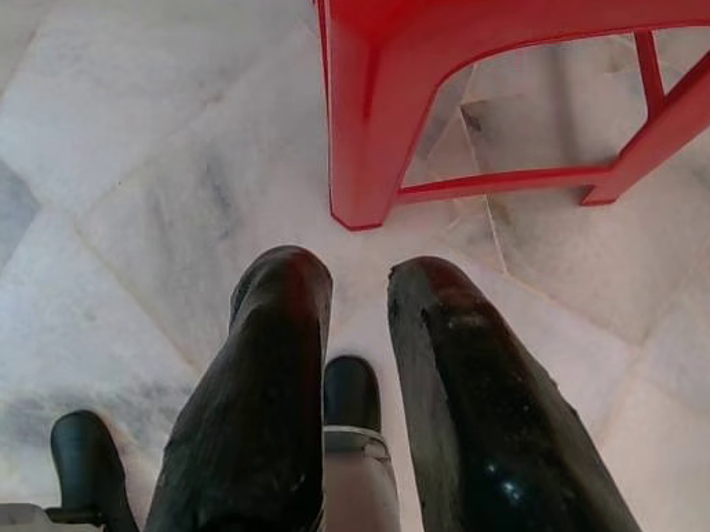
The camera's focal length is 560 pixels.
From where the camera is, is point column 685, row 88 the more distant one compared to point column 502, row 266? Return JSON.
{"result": false}
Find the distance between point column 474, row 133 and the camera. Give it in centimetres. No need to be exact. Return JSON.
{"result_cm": 67}
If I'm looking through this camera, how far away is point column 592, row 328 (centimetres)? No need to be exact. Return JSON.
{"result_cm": 66}
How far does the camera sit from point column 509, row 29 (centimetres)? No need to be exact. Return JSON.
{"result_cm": 24}
